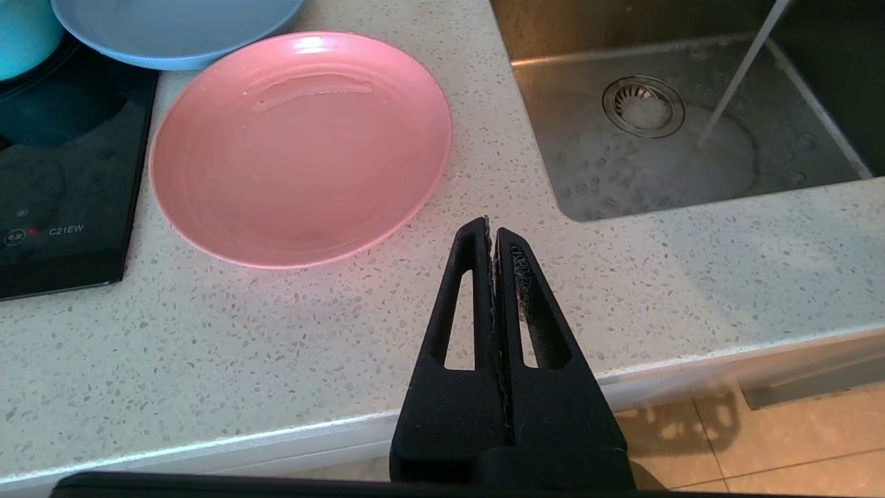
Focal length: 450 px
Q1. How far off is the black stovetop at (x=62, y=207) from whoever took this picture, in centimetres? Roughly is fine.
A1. 31 cm.

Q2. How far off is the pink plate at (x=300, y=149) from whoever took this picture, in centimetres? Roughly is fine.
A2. 34 cm.

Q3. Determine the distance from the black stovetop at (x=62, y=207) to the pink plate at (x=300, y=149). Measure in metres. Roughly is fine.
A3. 0.16 m.

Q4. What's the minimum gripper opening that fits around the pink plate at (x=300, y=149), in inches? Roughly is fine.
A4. 8 in.

